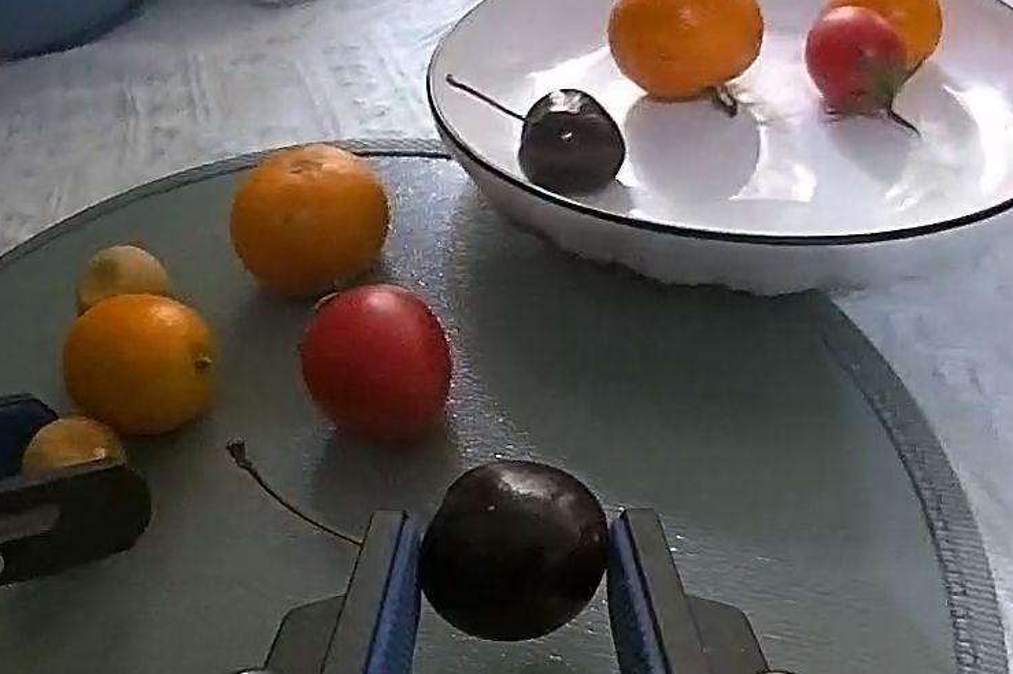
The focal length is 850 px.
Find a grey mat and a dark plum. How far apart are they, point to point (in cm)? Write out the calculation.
Grey mat: at (798, 404), depth ≈ 16.3 cm
Dark plum: at (513, 548), depth ≈ 11.2 cm
Gap in the image plane ≈ 5.9 cm
Depth gap = 16.3 − 11.2 = 5.1 cm
Total distance = √(gap in the image plane² + depth gap²) = √(5.9² + 5.1²) = 7.8 cm
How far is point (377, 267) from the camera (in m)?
0.212
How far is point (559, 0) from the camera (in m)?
0.262
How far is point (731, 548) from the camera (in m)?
0.144
